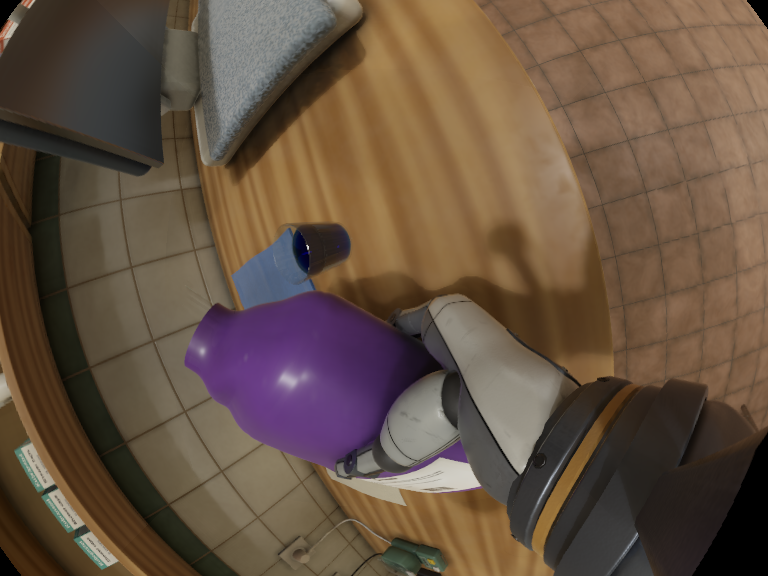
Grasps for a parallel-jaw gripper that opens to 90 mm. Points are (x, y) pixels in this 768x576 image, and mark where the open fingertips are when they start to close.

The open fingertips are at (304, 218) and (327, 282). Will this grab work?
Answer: Yes

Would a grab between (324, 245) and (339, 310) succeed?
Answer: No

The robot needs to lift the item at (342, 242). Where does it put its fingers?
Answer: [[319, 212], [334, 278]]

